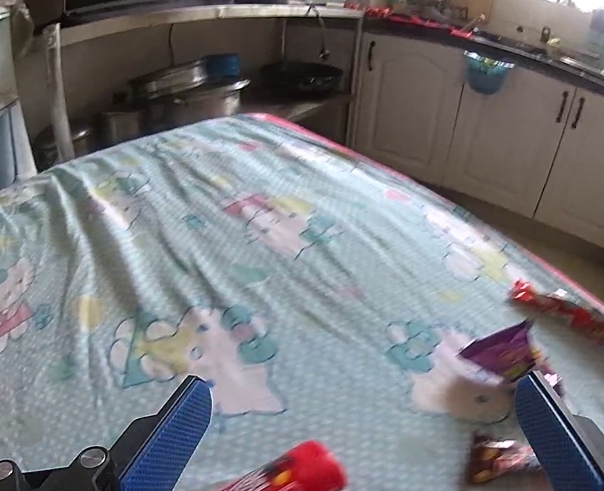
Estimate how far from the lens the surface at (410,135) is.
Approx. 1439 mm
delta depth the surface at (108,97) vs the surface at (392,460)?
Approx. 765 mm
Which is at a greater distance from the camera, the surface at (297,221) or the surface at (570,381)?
The surface at (297,221)
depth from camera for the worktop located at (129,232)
Approx. 339 mm
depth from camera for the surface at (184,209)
Approx. 371 mm
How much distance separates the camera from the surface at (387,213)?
Approx. 364 mm
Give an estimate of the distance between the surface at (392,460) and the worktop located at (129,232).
Approx. 303 mm
